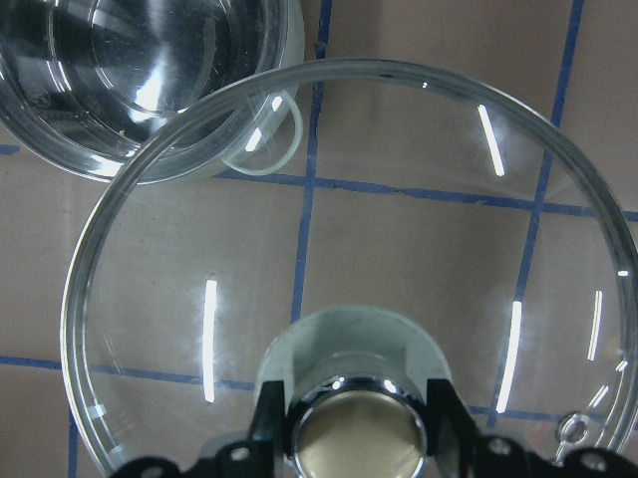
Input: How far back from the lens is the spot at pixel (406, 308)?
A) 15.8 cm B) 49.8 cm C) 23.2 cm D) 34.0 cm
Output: B
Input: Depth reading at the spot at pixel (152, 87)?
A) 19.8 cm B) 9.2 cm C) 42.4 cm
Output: C
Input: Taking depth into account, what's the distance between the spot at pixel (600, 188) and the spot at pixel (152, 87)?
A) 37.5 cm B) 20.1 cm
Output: A
